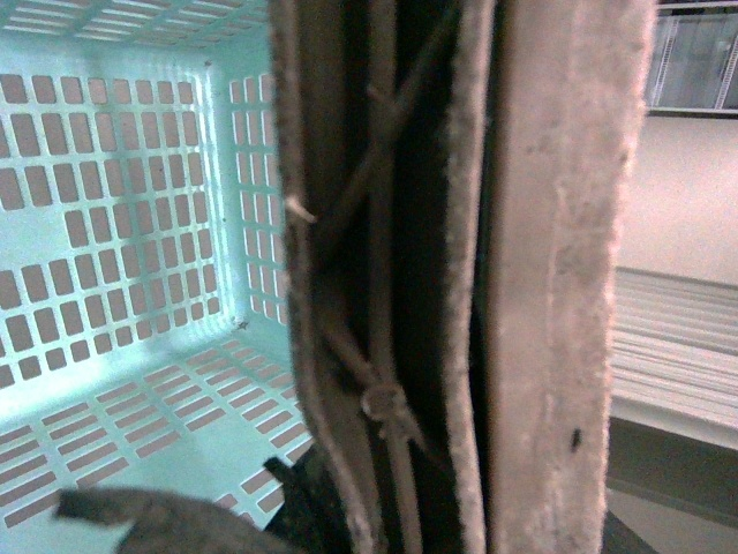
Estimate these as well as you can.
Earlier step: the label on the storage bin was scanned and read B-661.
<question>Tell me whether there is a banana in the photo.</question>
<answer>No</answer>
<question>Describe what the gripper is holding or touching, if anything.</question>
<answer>A long brownish-grey object with a dark hollow channel looms in front of the camera, but it isn't clear whether the gripper is holding it.</answer>
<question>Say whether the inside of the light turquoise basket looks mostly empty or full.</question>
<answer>Mostly empty</answer>
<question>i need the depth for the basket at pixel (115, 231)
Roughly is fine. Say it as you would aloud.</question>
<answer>twelve inches</answer>
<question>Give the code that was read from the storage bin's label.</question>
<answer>B-661</answer>
